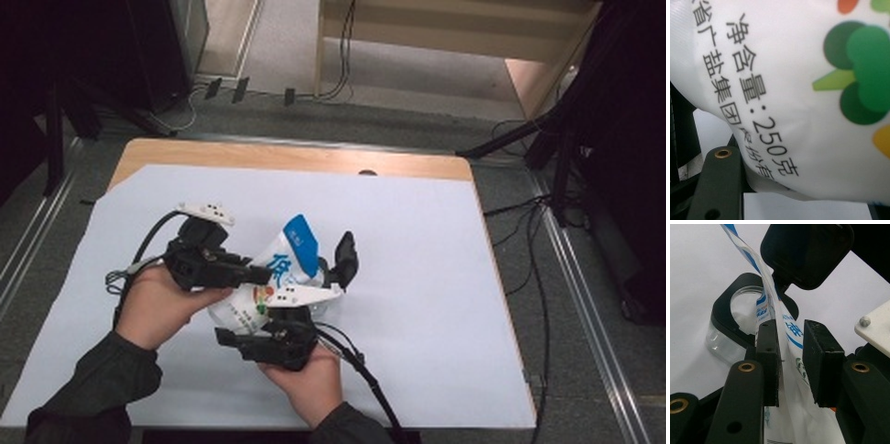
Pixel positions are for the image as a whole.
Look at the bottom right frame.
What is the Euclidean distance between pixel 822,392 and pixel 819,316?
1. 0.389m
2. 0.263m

2

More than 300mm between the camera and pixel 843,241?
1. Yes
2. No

2

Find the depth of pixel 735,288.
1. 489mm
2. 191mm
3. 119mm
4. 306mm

2

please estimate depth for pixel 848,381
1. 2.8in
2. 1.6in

1

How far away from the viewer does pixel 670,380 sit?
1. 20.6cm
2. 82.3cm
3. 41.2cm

1

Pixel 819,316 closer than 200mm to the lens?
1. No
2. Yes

1

